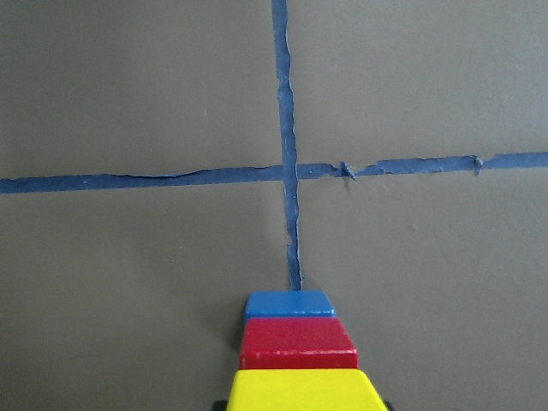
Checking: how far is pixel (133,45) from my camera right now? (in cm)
Somewhere near 26.2 cm.
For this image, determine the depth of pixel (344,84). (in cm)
I'd say 26.4 cm.
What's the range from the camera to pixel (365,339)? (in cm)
Somewhere near 26.6 cm.
